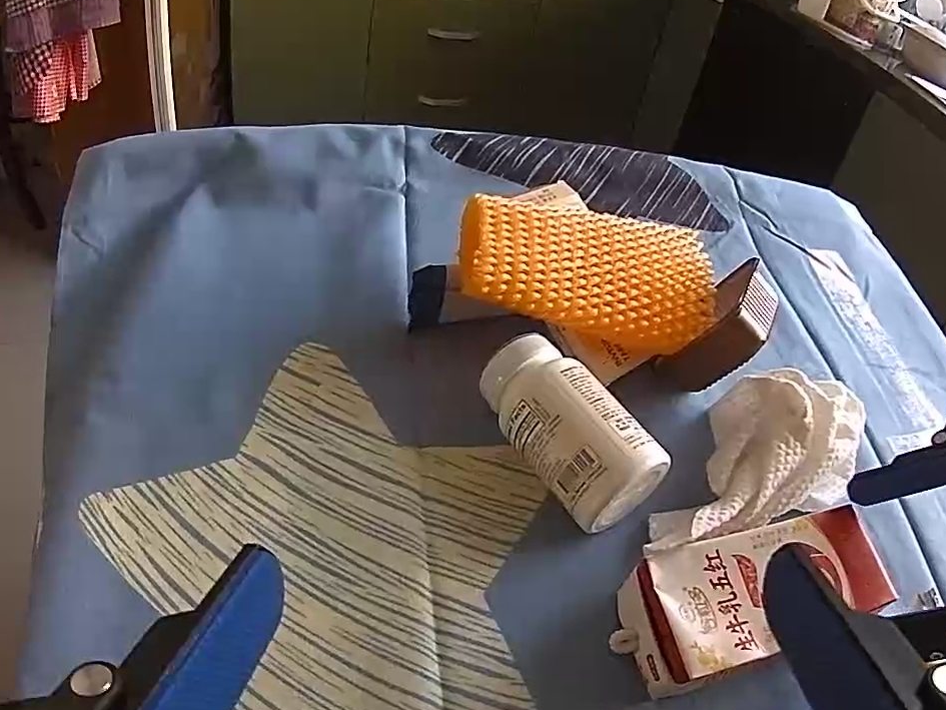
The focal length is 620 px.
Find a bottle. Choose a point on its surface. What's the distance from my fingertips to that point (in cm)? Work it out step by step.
Where the fingertips would meet: at (520, 545), depth ≈ 13.1 cm
Bottle: at (580, 440), depth ≈ 24.4 cm
Ahead = object depth - fingertip depth = 24.4 - 13.1 = 11.3 cm
Right of the fingertips ≈ 2.4 cm
Down from the fingertips ≈ -1.3 cm
Distance = sqrt(ahead^2 + right^2 + down^2) = sqrt(11.3^2 + 2.4^2 + (-1.3)^2) = 11.6 cm
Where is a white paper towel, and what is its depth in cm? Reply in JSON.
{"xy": [786, 431], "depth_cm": 26.8}
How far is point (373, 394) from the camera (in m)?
0.291
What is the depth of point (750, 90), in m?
1.312
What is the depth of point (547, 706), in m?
0.209
